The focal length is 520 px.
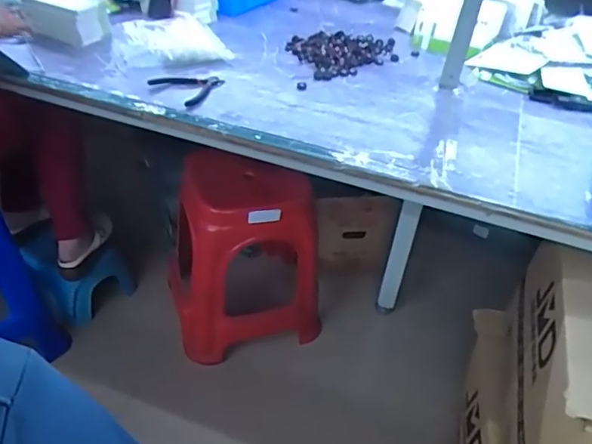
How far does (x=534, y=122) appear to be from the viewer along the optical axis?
1102 mm

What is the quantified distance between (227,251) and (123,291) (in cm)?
42.4

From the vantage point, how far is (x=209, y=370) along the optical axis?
1.40 meters

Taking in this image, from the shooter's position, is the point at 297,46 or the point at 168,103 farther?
the point at 297,46

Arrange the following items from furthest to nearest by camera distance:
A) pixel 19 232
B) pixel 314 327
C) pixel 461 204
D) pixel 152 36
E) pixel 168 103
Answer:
pixel 314 327 → pixel 19 232 → pixel 152 36 → pixel 168 103 → pixel 461 204

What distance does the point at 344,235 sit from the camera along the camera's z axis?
1.63 meters

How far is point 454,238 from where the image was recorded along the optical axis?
1895mm

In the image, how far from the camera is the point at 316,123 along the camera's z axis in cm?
101.8

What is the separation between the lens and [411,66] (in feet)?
4.37

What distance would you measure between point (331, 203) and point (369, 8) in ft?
1.99

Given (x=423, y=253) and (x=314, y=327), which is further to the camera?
(x=423, y=253)

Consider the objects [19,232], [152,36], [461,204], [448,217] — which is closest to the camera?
[461,204]

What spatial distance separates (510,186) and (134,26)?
0.86 m

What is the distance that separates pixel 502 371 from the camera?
3.457 feet

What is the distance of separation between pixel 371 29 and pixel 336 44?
23.3 centimetres

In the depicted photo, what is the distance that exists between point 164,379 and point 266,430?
0.29 meters

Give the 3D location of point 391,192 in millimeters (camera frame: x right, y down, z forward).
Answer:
(167, -52, 918)

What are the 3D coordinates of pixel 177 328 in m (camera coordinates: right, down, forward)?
(-0.328, 0.292, 1.444)

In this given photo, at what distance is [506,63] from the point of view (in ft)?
4.46

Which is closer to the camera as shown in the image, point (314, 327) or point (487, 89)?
point (487, 89)

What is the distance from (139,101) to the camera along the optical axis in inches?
40.35

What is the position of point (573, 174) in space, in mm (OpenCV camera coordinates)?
(507, -86, 957)

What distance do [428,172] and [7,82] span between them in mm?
841
